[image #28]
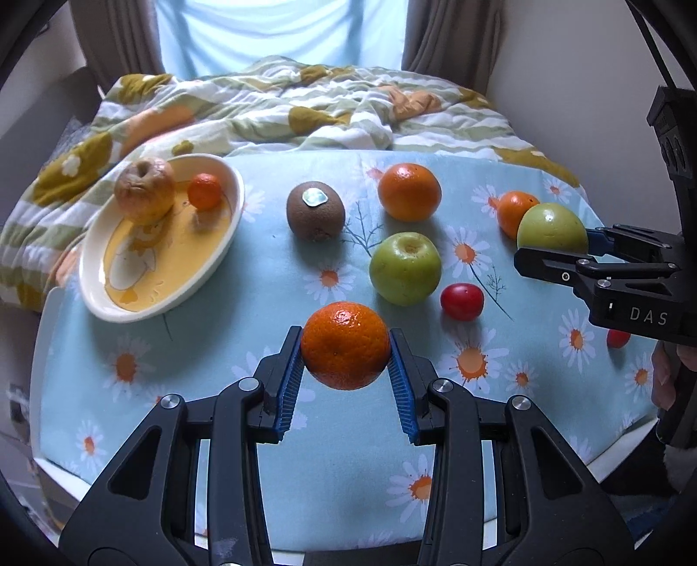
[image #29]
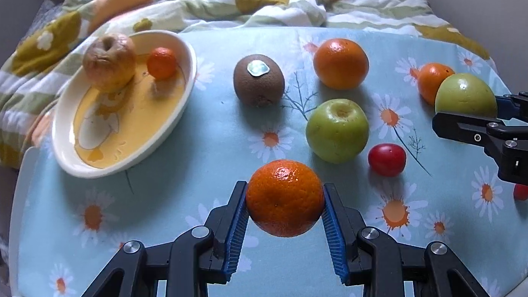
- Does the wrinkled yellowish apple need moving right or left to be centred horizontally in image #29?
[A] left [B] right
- B
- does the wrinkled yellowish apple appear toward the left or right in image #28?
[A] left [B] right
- A
